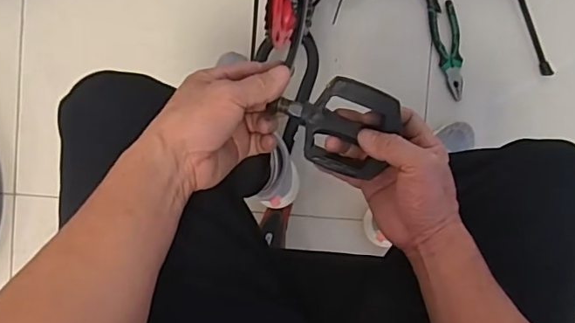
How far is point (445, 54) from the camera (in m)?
0.957
